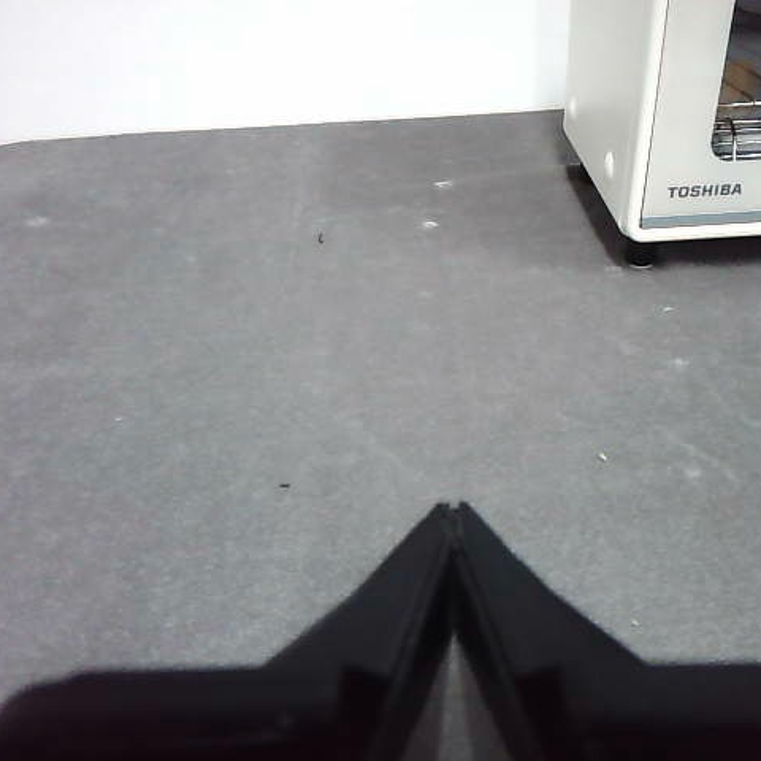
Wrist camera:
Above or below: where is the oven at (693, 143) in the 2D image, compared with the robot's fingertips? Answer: above
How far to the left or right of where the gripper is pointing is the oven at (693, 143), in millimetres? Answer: right: 126 mm
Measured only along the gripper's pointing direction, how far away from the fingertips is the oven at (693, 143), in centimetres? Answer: 29.5 cm
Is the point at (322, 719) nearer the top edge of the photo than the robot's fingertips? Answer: no
